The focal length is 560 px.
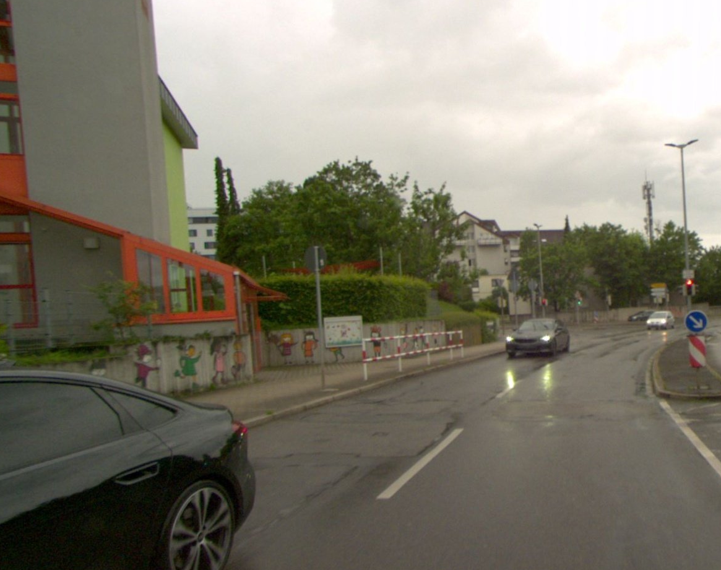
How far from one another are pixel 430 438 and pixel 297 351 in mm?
13562

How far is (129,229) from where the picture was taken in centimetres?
1712

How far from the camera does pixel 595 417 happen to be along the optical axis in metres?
8.09

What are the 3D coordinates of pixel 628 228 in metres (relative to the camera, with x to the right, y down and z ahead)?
(35.96, -8.05, 70.09)

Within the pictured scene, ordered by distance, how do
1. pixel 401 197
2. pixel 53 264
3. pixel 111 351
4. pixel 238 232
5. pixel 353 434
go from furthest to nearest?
pixel 238 232 > pixel 401 197 > pixel 53 264 > pixel 111 351 > pixel 353 434

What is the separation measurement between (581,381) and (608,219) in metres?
65.1

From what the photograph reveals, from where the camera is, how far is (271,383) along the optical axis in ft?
52.9

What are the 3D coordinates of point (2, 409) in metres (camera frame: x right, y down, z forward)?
(-1.47, 0.56, 3.02)

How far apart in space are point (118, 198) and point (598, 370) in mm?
13288

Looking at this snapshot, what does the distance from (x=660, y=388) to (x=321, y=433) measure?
6.28 m

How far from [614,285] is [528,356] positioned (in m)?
56.9

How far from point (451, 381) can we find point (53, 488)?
472 inches

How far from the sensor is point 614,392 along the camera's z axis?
1042cm

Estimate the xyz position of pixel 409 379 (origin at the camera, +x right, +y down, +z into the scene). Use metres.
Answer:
(1.40, 2.49, 15.01)

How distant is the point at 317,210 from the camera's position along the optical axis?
46.2 meters

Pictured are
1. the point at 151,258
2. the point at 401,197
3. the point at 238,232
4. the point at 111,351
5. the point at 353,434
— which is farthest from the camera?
the point at 238,232

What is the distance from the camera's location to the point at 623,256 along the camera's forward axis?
6953 cm

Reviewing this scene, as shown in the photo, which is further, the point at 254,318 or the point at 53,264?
the point at 254,318

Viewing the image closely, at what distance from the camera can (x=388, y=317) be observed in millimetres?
22711

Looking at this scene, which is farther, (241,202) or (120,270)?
(241,202)

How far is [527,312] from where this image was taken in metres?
70.3

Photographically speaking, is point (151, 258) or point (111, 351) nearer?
point (111, 351)

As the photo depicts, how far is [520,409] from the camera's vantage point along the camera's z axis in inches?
381
